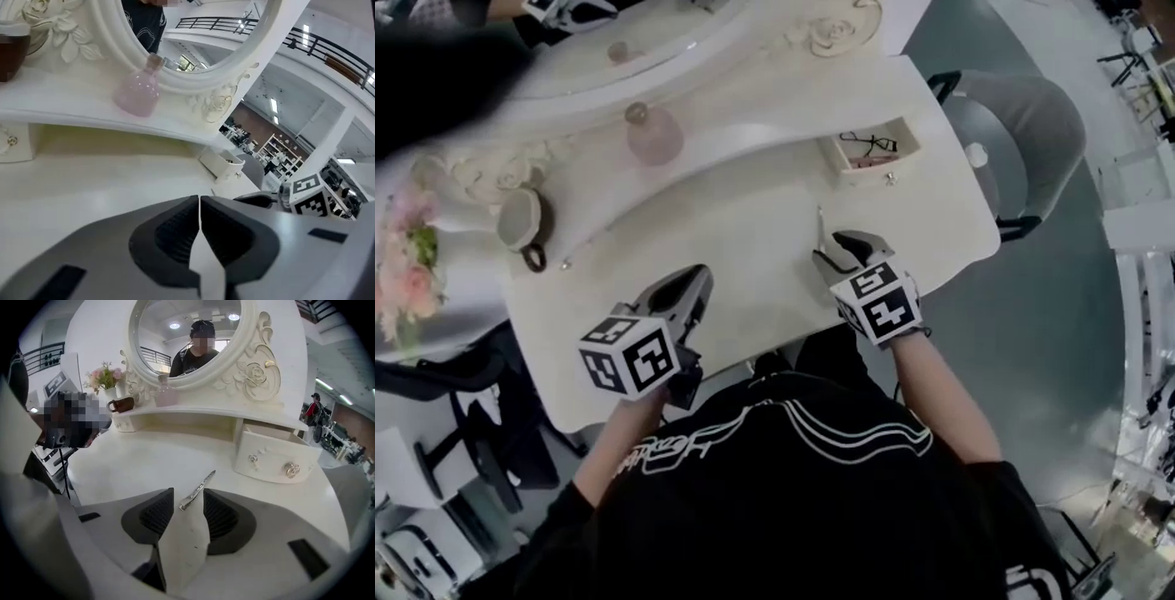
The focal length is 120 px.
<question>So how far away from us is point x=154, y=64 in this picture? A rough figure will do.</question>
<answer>173 mm.</answer>
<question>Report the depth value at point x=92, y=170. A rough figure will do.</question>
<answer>174 mm.</answer>
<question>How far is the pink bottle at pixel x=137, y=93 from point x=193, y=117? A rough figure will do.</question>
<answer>249 mm.</answer>
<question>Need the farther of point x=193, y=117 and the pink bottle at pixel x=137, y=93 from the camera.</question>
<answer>Point x=193, y=117.</answer>
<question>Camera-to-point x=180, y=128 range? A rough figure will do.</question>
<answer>279 mm.</answer>
